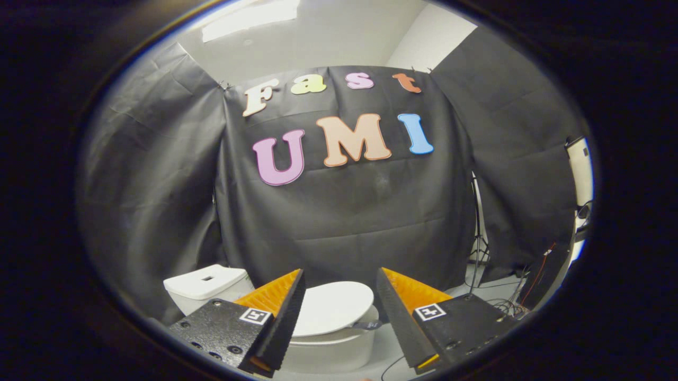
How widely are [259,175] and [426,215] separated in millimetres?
843

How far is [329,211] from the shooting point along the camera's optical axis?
74.0cm

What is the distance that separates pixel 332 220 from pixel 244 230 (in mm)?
454

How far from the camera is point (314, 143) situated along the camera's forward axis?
81.1 centimetres

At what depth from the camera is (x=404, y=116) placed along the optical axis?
0.821m

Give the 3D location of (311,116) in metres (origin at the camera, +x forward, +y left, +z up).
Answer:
(0.852, 0.183, 0.495)

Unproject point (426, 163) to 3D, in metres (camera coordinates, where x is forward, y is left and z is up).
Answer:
(0.775, -0.413, 0.176)

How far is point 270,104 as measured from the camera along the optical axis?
36.14 inches

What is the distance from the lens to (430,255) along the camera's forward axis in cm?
70.5

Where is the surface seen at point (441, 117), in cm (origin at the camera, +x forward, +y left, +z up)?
(80.2, -58.8, 53.0)

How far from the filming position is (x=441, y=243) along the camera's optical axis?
2.347 ft

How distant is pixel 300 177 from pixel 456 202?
806 mm

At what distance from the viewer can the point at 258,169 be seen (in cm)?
79.9

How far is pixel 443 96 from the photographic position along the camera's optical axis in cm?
82.4

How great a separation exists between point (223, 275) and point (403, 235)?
71.1 cm

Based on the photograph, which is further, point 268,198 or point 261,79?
point 261,79

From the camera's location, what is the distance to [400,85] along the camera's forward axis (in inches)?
34.74

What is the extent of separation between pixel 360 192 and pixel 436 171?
403 mm

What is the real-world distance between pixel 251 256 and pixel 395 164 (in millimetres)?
881
